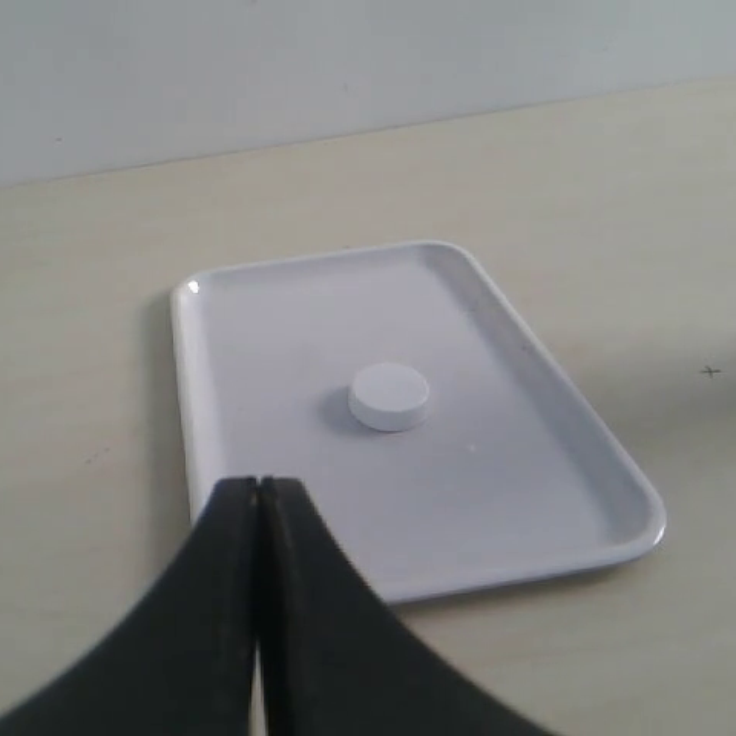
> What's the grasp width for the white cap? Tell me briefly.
3.8 centimetres, roughly.
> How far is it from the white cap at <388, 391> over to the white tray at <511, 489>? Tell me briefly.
Roughly 7.5 centimetres in a straight line.
